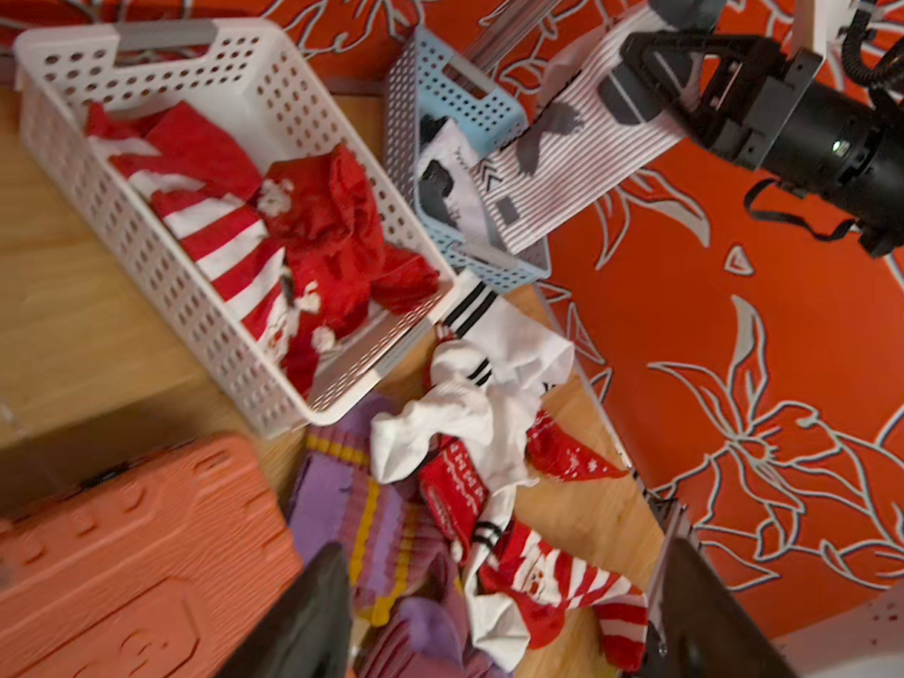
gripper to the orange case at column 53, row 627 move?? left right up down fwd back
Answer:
left by 21.0 centimeters / down by 15.2 centimeters / forward by 7.7 centimeters
